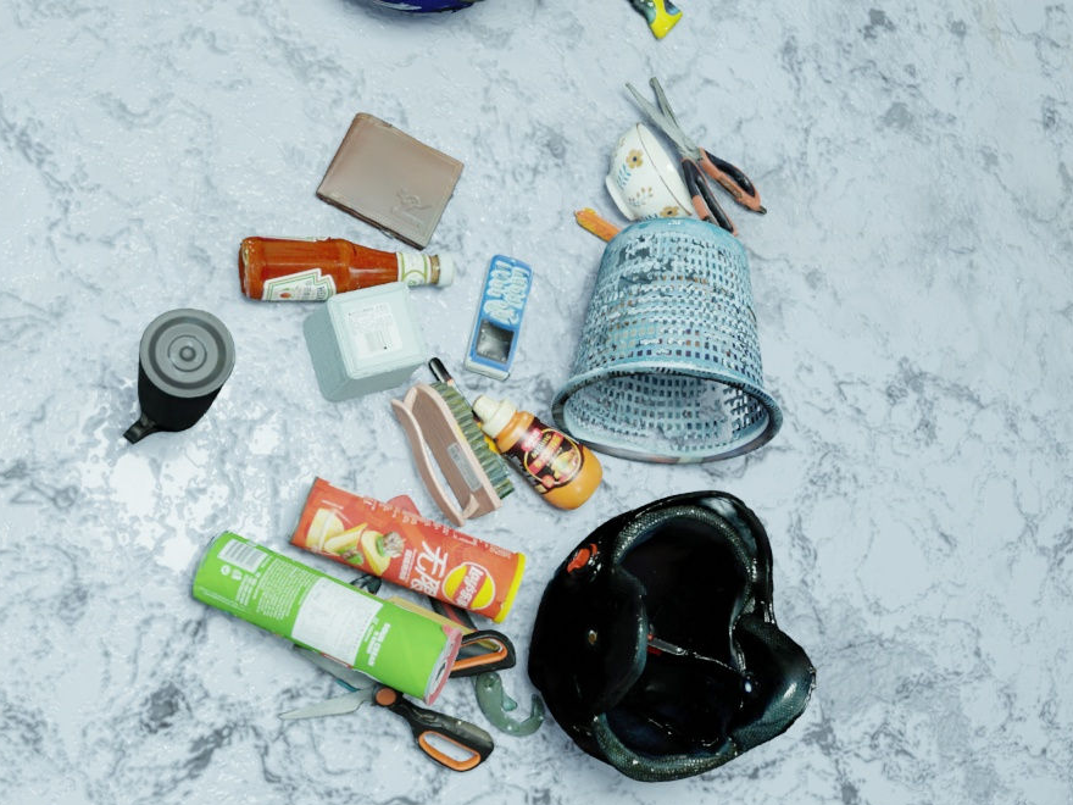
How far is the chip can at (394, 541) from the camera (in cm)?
105.2
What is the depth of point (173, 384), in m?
0.892
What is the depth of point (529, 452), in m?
1.095
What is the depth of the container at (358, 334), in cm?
105.7
